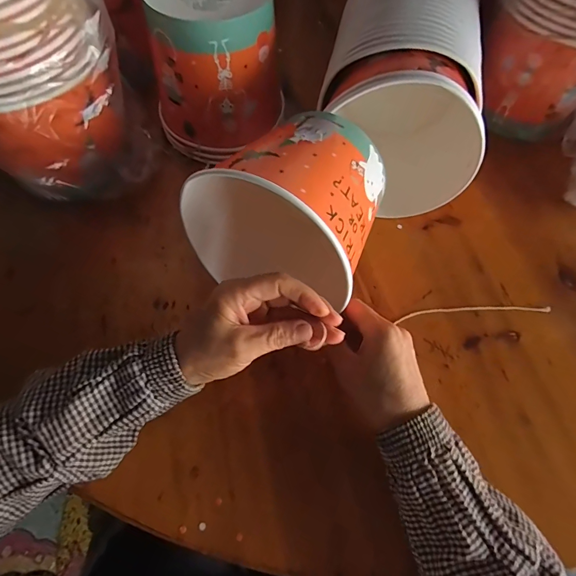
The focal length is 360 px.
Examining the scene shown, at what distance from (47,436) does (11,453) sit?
3.2 centimetres

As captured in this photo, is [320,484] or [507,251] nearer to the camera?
[320,484]

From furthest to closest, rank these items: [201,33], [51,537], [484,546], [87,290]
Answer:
[51,537] > [87,290] > [201,33] > [484,546]

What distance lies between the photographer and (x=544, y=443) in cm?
32.8

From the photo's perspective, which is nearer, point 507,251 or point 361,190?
point 361,190

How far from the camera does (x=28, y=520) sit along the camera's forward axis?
876 millimetres

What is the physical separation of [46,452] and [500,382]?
38.8 centimetres

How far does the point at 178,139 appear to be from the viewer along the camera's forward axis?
1.467 ft

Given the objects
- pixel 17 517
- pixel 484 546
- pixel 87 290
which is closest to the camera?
pixel 484 546

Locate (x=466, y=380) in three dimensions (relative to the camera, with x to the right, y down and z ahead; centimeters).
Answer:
(17.3, 9.0, 35.3)

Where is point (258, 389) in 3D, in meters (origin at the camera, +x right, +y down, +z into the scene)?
(-0.028, 0.096, 0.343)

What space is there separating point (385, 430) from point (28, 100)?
0.394 metres

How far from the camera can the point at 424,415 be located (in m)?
0.267

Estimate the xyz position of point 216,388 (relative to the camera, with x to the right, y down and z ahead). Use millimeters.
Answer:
(-68, 95, 342)

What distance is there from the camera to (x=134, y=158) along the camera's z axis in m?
0.428

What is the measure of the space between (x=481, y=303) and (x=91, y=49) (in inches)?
17.73

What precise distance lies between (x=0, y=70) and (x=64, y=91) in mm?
47

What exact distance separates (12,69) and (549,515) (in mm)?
564

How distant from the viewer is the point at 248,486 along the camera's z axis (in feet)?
1.004

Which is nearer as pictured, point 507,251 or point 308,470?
point 308,470

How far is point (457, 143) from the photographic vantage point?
43.8cm

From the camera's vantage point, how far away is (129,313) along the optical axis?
1.233 feet

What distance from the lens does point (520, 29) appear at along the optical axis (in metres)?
0.403
